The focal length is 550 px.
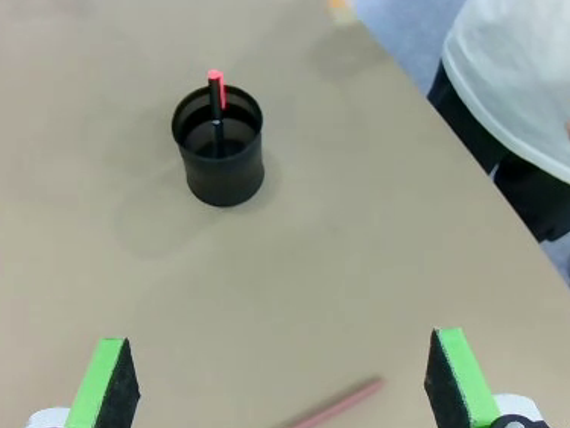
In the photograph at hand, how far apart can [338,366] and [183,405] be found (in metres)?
0.147

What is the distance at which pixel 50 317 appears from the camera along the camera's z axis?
1.667 ft

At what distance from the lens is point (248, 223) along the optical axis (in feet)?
1.816

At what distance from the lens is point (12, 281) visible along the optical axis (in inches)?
20.53

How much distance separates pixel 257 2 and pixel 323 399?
0.489 meters

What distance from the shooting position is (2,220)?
1.798 ft

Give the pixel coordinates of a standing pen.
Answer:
(215, 100)

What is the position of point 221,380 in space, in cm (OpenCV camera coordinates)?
(-5.8, 15.3, 49.0)

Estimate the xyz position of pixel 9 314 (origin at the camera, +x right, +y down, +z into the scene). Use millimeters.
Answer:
(-278, 105, 507)

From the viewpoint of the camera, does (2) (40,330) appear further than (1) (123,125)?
No

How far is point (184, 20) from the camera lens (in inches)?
26.15

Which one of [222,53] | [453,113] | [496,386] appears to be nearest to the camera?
[496,386]

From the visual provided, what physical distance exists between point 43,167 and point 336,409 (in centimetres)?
40.1

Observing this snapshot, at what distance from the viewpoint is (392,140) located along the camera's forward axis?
0.596 meters

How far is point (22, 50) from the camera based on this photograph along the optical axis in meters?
0.644

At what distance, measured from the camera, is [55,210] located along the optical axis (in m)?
0.555

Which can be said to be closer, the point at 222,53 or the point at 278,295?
the point at 278,295

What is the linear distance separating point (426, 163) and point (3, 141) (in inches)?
19.05
